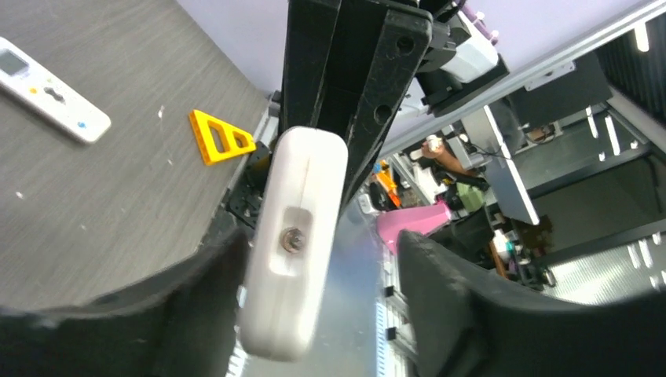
**What is the Euclidean distance from the gripper fingertips to the white remote at (x=31, y=82)?
A. 89.9 cm B. 41.2 cm**
B

